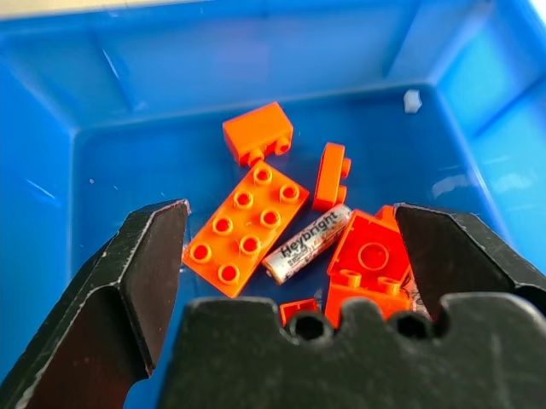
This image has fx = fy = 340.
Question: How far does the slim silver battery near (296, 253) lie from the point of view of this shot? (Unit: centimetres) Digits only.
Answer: 15

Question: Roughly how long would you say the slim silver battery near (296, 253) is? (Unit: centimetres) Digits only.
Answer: 5

